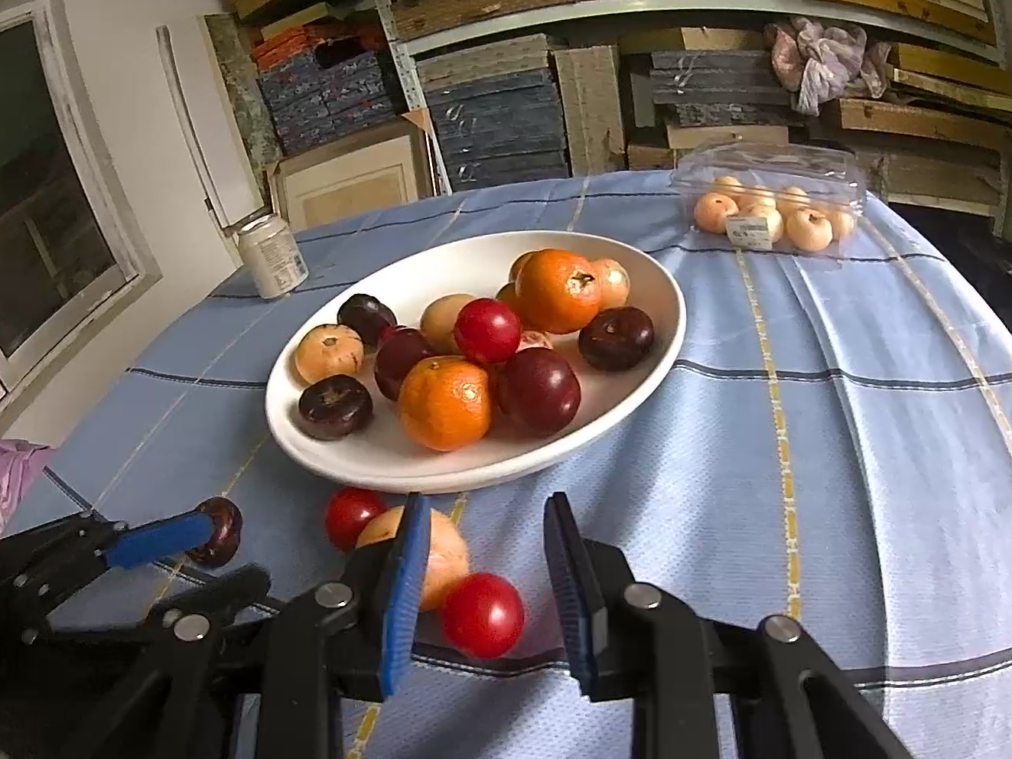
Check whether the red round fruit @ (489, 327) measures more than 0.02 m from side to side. yes
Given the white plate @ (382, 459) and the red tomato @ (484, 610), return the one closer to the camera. the red tomato
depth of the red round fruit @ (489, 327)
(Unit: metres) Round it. approximately 0.21 m
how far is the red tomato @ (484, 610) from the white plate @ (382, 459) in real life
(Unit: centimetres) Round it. approximately 11 cm
